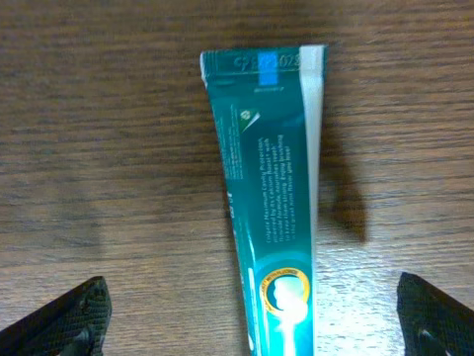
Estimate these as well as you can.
The forward distance from the fingertips along the approach axis to the teal toothpaste tube at pixel column 262, row 80 is 0.013 meters.
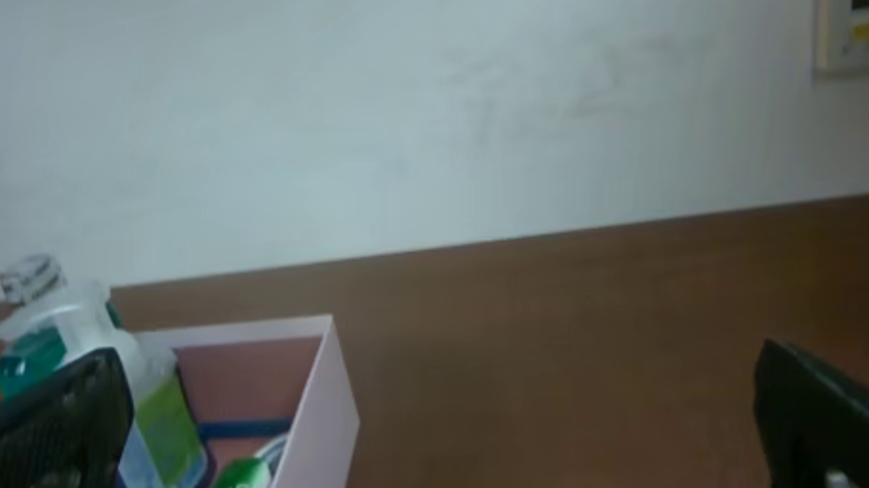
The forward distance from the fingertips along the approach axis to the bottle at pixel column 63, row 325 is 0.194 meters.
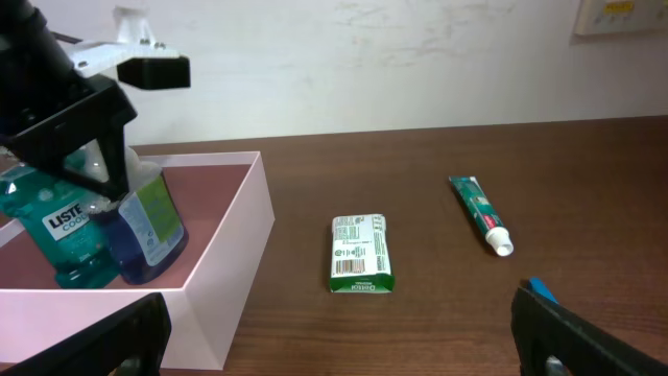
The forward distance from the fingertips along the approach axis to the green soap packet at pixel column 360, row 275 is 0.162 meters.
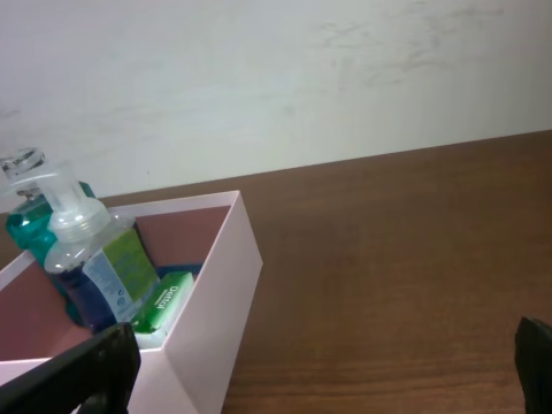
The forward distance from the fingertips along the approach axis to the green soap packet at pixel column 154, row 317 is 0.111 meters.
